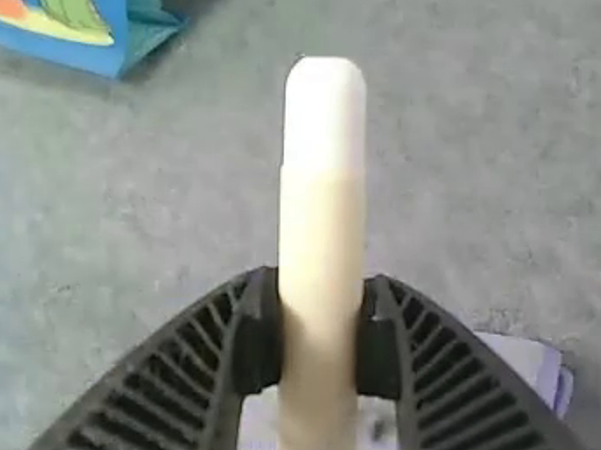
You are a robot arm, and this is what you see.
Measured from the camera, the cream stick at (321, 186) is 12.2 cm away.
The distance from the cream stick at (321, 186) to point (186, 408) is 4.0 cm.
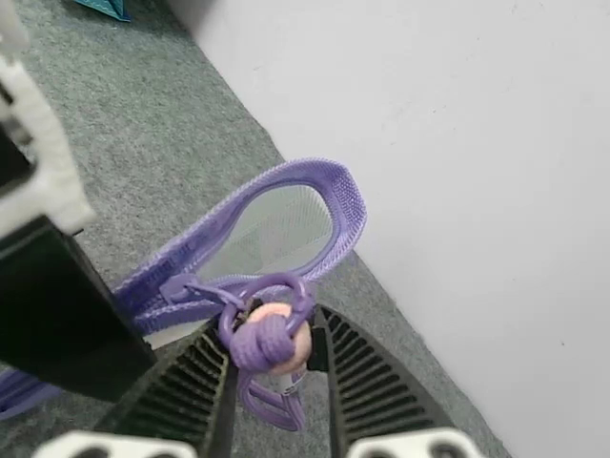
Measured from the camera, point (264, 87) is 56.0 cm away.
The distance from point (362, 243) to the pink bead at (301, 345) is 42.1 cm.
